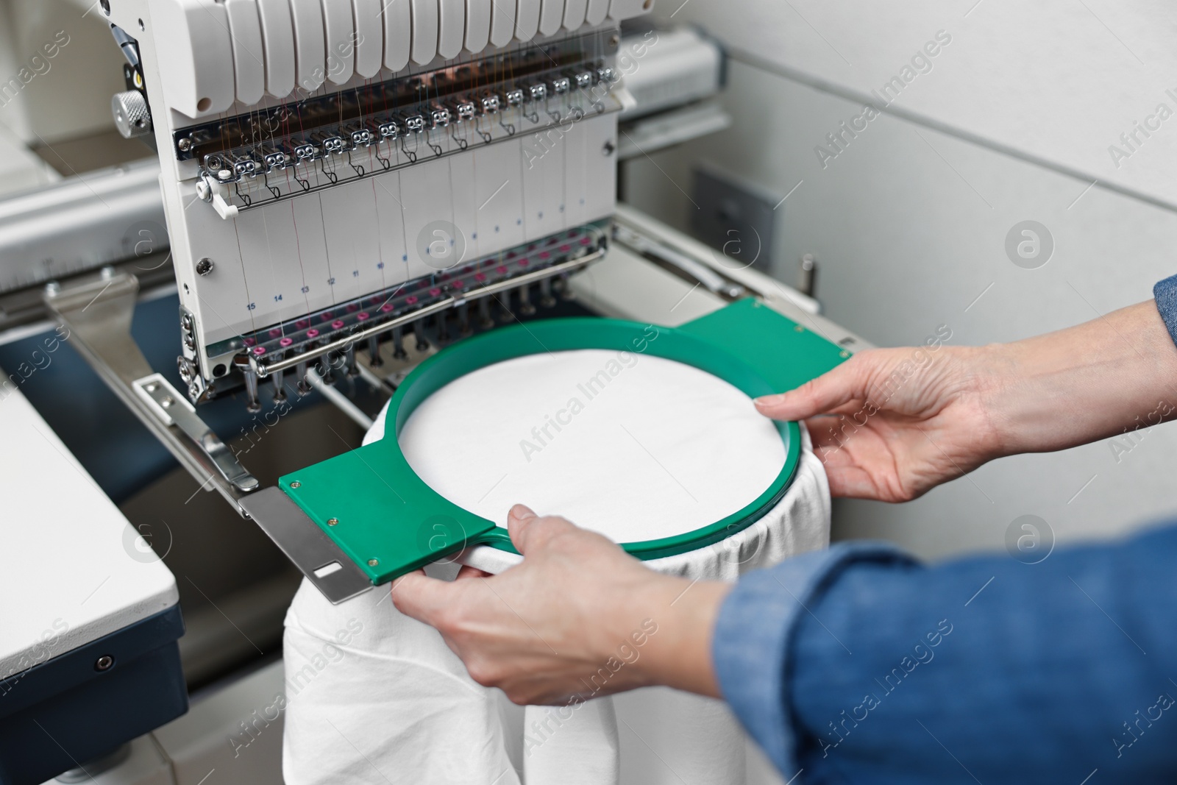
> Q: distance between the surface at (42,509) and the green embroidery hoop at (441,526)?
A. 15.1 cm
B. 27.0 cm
B
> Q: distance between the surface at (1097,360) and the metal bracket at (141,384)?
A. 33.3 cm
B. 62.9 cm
B
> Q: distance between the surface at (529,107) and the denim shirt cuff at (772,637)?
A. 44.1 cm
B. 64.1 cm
A
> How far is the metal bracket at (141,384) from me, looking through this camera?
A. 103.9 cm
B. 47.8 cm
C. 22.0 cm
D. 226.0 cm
A
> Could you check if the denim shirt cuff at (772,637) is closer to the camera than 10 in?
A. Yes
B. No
B
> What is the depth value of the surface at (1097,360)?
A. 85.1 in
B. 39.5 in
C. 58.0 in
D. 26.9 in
B
